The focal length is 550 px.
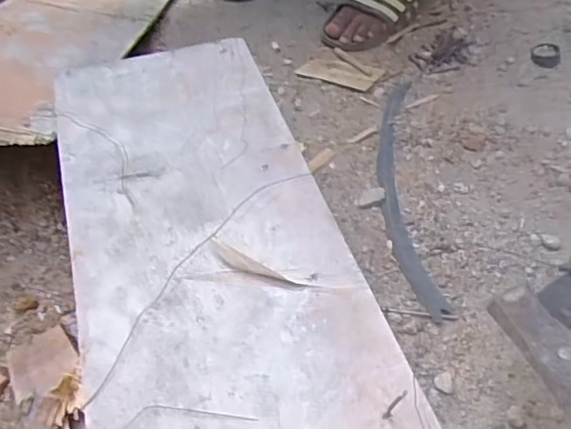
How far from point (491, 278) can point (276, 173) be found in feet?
0.787

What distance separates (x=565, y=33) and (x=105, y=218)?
0.701 m

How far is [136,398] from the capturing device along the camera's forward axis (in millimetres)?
409

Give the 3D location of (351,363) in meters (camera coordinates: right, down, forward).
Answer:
(0.051, 0.116, 0.423)

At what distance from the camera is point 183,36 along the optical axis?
104.5 cm

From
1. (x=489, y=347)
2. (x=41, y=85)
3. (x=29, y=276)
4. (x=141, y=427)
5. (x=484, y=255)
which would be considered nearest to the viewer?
(x=141, y=427)

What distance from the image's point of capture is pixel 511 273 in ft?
1.790

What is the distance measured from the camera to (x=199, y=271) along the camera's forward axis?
48.2 centimetres

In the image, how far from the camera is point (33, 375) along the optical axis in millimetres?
476

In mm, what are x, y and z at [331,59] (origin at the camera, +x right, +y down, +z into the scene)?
(73, -248, 870)

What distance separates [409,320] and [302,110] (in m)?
0.374

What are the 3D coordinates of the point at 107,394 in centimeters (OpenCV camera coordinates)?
(-13.5, 13.6, 41.4)

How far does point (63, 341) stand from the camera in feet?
1.714

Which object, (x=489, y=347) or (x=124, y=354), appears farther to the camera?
(x=489, y=347)

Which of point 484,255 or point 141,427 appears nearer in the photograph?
point 141,427

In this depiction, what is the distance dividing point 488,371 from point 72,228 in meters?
0.404

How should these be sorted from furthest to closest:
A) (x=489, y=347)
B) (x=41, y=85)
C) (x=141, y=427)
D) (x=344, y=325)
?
(x=41, y=85) > (x=489, y=347) > (x=344, y=325) > (x=141, y=427)

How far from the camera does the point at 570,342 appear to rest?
0.369m

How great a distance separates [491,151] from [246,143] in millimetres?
313

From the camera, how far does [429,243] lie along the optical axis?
1.915 feet

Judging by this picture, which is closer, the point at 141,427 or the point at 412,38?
the point at 141,427

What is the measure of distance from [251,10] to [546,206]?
66.1 centimetres

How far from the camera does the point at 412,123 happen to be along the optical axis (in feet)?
2.404
